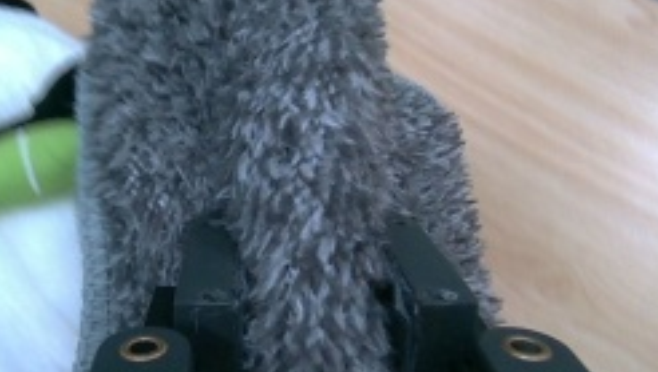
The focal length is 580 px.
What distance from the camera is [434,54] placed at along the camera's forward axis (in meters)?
0.32

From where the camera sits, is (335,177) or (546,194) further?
(546,194)

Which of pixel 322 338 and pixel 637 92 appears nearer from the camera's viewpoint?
pixel 322 338

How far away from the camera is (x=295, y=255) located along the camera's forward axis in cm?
8.2

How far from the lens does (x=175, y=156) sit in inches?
3.76

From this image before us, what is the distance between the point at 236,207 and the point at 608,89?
0.27 metres

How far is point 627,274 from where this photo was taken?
9.96 inches

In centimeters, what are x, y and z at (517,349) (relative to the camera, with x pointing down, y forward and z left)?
(2.0, 7.4, -2.3)

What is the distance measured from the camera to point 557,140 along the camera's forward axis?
29.2 centimetres

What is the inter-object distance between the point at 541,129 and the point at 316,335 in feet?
0.81

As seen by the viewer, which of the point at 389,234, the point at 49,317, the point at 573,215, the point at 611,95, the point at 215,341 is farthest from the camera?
the point at 611,95

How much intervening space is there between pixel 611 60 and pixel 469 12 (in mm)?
76

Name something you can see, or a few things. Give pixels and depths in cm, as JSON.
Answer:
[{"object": "grey fuzzy cloth", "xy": [276, 169], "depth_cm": 8.8}]

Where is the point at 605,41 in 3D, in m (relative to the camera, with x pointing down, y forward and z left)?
(-0.075, 0.331, -0.143)

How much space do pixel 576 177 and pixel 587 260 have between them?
0.139 ft

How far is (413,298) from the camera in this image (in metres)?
0.08

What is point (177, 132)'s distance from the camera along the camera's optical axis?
97 mm

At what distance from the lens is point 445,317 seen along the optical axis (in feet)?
0.25
